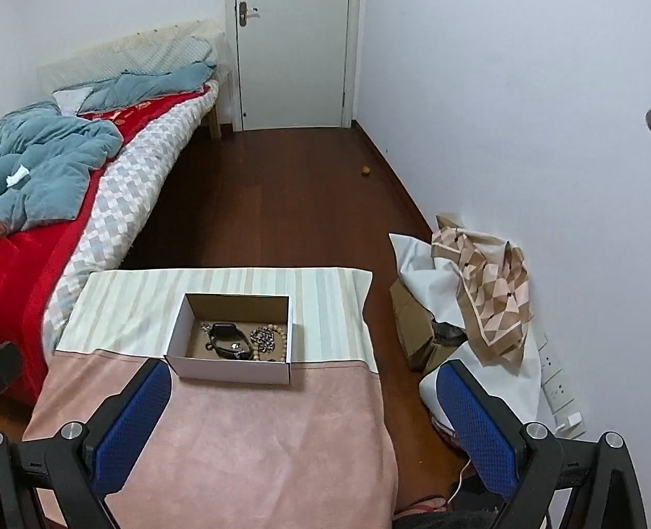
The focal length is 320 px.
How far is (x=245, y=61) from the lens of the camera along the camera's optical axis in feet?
6.336

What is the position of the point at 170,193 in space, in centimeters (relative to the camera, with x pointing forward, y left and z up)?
(162.8, 86.8, 40.7)

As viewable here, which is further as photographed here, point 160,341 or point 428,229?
point 428,229

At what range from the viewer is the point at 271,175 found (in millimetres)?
1809

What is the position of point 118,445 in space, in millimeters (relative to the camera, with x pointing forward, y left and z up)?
(63, 56, -50)

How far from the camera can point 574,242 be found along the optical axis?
23.20 inches

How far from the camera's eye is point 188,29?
5.227 ft

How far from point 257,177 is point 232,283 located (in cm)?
131.4

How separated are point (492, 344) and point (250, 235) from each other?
1.072m

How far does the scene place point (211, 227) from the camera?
4.670 feet

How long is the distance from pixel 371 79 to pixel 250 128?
3.363ft

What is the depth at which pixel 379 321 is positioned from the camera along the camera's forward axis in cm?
111.3

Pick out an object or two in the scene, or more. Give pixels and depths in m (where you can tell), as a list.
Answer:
- small white cardboard box (230, 371): 0.425 m
- white door (294, 20): 1.769 m
- wooden bead bracelet (283, 337)
- black watch (228, 335): 0.506 m

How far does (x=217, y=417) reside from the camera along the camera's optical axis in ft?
1.343

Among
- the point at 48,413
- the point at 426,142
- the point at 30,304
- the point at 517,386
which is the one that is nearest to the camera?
the point at 48,413

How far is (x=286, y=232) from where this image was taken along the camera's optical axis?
4.677 feet

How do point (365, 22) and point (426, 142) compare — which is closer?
point (426, 142)

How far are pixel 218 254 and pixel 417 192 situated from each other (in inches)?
38.08
